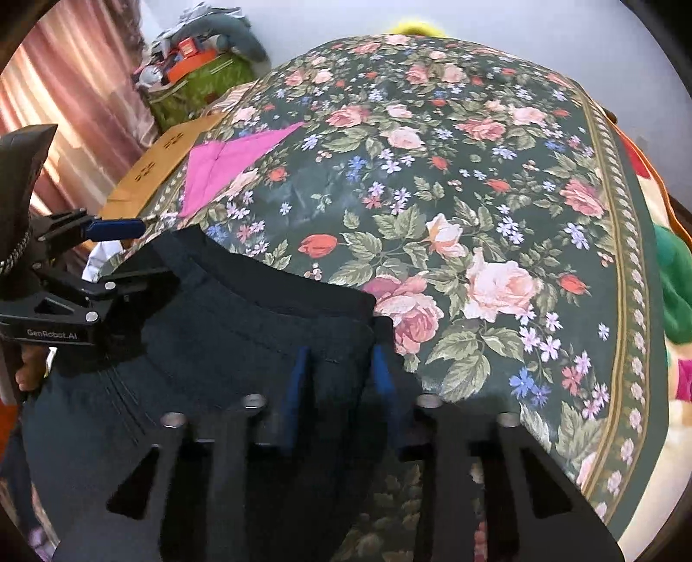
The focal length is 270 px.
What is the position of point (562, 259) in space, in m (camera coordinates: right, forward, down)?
(0.160, 0.141, -0.020)

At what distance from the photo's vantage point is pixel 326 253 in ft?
0.636

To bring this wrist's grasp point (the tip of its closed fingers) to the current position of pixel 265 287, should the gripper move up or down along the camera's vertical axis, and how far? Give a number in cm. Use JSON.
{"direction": "up", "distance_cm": 3.6}

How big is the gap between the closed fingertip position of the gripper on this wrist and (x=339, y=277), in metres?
0.069

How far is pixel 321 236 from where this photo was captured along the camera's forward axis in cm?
20.4

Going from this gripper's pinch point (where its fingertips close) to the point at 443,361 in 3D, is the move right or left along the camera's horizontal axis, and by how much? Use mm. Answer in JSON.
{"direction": "right", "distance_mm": 58}

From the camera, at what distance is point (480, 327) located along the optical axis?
0.143m

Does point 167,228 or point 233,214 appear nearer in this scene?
point 233,214

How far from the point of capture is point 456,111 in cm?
27.9

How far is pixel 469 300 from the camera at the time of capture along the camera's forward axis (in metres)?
0.157

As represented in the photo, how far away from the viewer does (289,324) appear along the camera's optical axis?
133 millimetres

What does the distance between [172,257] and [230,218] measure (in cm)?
7.5

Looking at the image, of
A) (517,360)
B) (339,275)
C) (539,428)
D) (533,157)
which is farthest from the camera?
(533,157)

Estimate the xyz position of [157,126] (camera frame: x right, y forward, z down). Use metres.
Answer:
(-1.168, 1.193, -1.041)

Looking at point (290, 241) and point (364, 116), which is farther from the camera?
point (364, 116)

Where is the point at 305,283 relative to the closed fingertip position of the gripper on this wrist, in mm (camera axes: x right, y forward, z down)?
(-20, 23, -39)

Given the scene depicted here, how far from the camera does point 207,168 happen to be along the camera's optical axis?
371 mm

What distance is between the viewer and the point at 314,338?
125 mm

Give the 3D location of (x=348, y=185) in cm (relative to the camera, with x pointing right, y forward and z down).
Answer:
(0.8, 21.4, -8.6)

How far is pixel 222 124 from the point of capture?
443 mm

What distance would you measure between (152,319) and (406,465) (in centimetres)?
16.9

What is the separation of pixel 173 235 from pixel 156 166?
0.580 metres

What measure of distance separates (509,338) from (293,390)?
12.2 cm

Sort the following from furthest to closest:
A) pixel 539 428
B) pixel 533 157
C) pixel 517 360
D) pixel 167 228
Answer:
pixel 167 228 > pixel 533 157 > pixel 517 360 > pixel 539 428

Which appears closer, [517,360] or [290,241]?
[517,360]

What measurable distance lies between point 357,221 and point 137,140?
175.8cm

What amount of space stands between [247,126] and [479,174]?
0.408 meters
